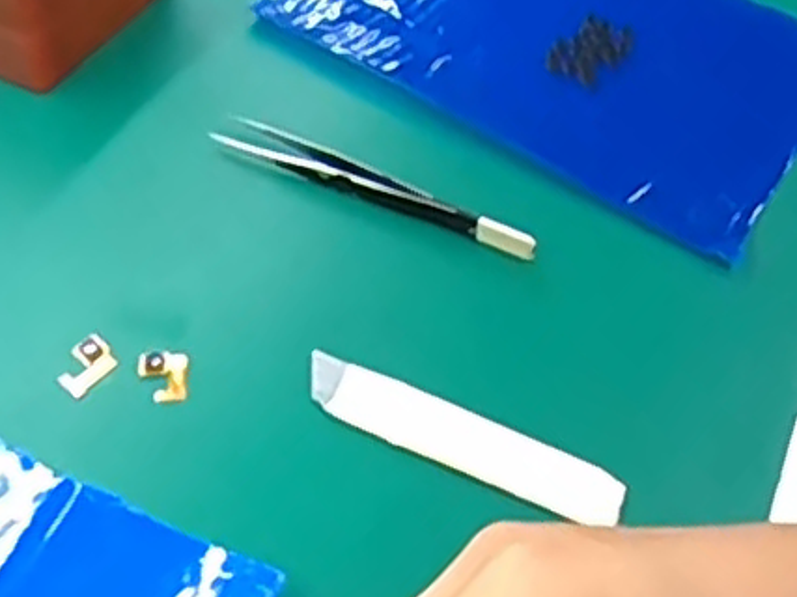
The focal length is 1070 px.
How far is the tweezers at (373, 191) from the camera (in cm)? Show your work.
Edges: (211, 133), (535, 254)
Real span across the line of sight ≈ 12.5 cm
Span in the image = √((535 - 211)² + (254 - 133)²) = 346 px
Distance from the camera = focal length · real span / span in the image = 1070 · 12.5 / 346 = 38.7 cm
